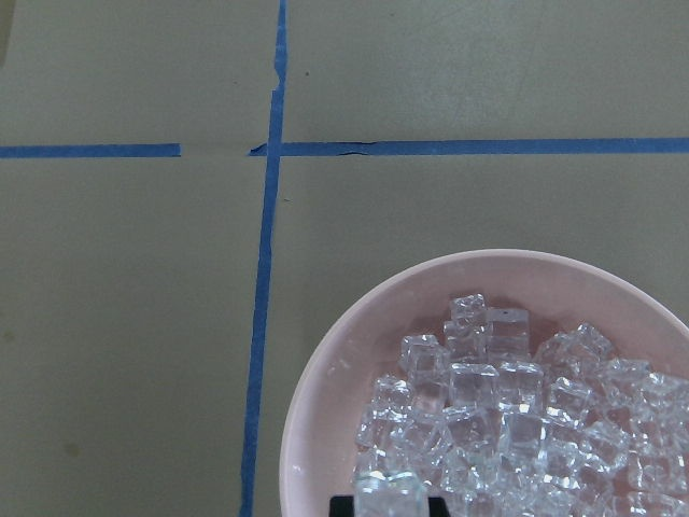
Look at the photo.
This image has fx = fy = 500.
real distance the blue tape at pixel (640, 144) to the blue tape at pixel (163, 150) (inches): 13.1
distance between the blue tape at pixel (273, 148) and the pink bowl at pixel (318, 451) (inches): 8.3
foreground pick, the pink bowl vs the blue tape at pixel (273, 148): pink bowl
